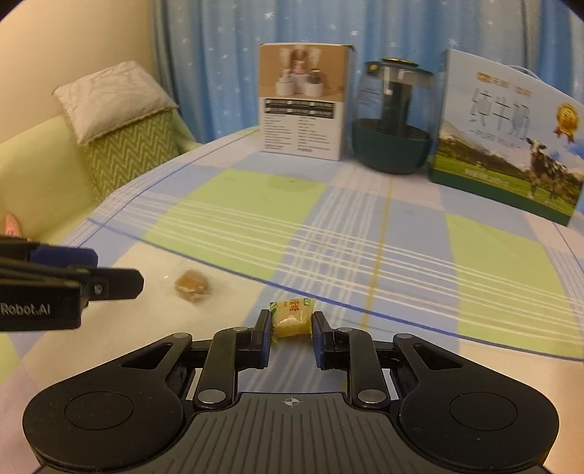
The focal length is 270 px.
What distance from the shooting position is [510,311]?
6.69 inches

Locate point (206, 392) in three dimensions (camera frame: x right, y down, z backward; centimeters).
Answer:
(-2.1, 3.4, -5.8)

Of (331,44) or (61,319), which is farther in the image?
(331,44)

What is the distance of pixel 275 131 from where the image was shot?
0.40 m

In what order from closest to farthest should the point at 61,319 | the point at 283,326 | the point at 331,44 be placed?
the point at 61,319
the point at 283,326
the point at 331,44

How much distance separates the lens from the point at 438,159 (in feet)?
1.08

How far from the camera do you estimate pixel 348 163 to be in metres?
0.39

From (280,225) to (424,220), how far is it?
0.510 ft

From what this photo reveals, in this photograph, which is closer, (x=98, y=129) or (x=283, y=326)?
(x=283, y=326)

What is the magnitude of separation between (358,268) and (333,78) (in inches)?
11.05

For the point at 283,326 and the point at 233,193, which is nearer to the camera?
the point at 283,326

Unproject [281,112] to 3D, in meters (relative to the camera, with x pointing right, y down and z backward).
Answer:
(-0.015, -0.214, -0.380)

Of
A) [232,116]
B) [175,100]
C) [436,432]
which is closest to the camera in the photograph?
[436,432]

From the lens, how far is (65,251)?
0.464 feet

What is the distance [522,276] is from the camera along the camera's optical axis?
198 mm

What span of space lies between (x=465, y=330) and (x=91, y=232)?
385mm

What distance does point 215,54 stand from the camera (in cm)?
84.2

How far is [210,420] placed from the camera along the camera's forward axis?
4.8cm

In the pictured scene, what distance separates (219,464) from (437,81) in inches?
17.27

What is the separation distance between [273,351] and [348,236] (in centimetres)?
13.4

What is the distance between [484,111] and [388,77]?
0.14 meters

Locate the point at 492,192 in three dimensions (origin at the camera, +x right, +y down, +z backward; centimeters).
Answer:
(29.5, -8.8, -31.5)

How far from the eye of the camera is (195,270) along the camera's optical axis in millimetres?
214
